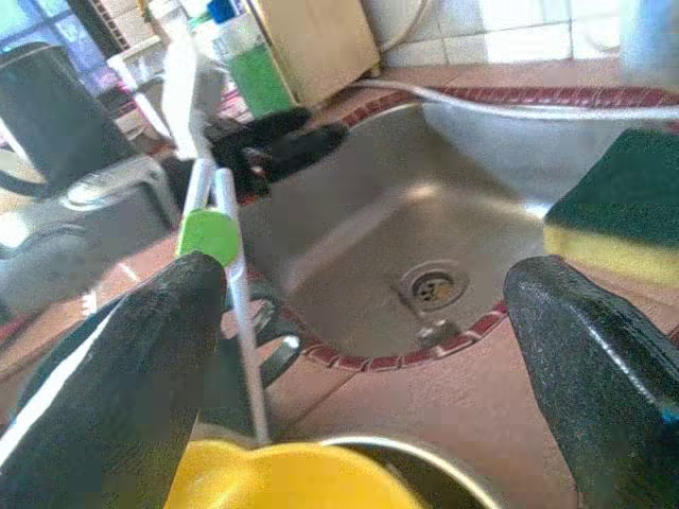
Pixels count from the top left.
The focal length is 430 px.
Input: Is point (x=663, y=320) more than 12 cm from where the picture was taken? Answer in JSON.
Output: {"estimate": true}
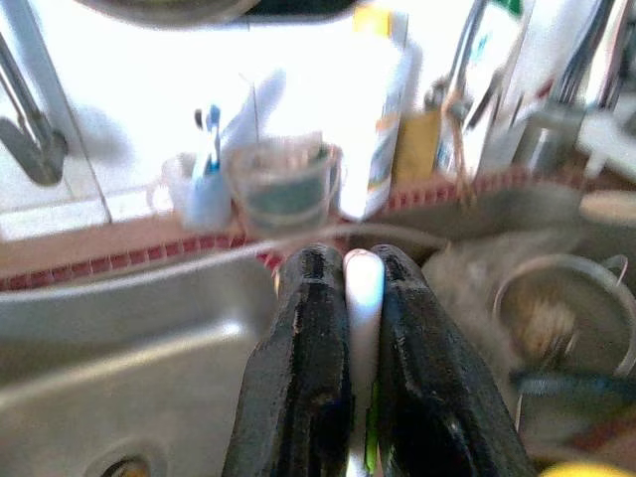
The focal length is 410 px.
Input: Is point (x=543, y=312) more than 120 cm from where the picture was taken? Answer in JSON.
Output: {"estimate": false}
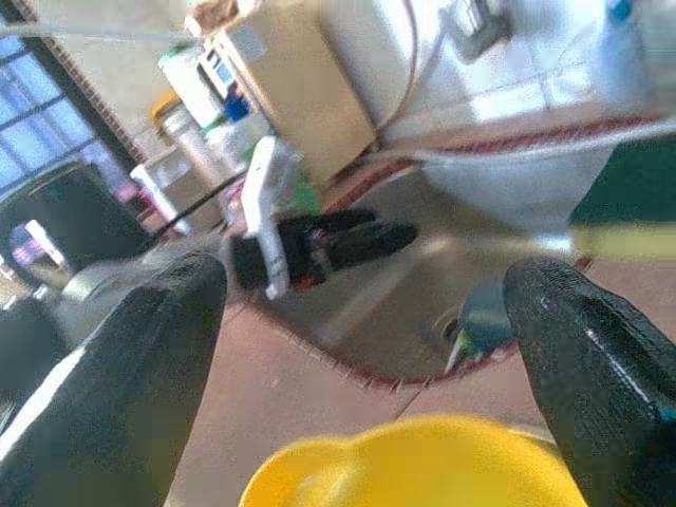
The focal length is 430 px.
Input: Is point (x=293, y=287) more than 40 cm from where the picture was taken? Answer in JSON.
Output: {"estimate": false}
